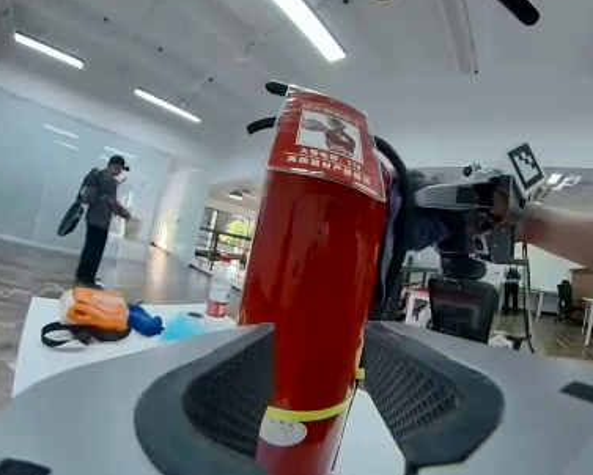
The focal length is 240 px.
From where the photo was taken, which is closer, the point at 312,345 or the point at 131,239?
the point at 312,345

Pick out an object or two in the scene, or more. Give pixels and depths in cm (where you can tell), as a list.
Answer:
- person (103, 216)
- fire extinguisher (309, 326): 19.1 cm
- orange bag (98, 310)
- table (36, 370)
- small bottle (227, 288): 75.2 cm

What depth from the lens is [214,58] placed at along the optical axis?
3.26 m

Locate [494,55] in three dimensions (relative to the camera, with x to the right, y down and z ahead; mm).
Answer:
(2287, -2076, 1723)

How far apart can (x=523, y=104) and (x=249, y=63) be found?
3914mm

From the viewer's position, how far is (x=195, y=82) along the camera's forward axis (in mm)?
3875

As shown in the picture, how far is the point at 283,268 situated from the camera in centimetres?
19.5

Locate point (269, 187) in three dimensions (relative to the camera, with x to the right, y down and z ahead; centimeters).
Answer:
(-2.4, -4.4, 20.8)

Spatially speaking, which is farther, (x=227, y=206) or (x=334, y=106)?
(x=227, y=206)

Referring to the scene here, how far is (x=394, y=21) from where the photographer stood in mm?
1912

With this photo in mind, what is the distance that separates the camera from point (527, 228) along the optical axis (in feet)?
0.77

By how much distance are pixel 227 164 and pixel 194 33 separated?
110.61 inches

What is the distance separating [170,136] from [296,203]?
570.9 centimetres

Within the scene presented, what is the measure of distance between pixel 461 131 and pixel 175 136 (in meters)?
5.38

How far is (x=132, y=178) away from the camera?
431.9 centimetres

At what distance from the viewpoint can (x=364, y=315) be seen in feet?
0.70

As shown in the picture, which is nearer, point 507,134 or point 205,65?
point 507,134

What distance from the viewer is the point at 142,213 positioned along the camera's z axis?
459.5 cm
